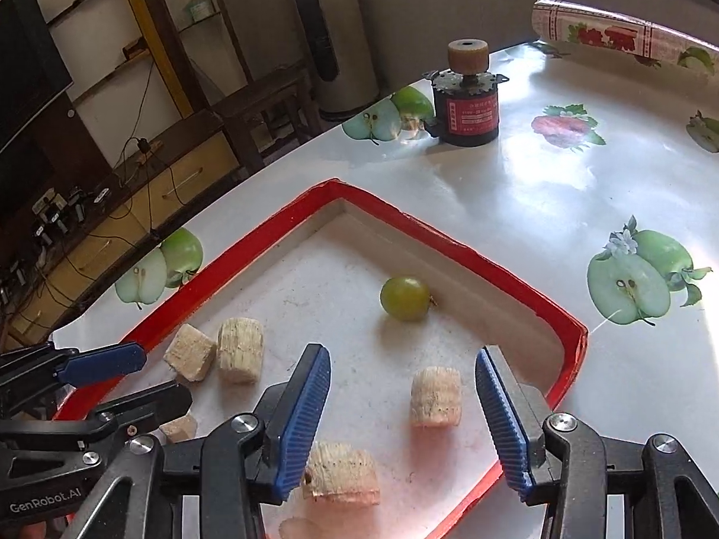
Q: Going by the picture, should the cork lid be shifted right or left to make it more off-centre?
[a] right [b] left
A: a
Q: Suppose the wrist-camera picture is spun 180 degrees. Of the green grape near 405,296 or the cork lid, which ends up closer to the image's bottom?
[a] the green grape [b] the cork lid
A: b
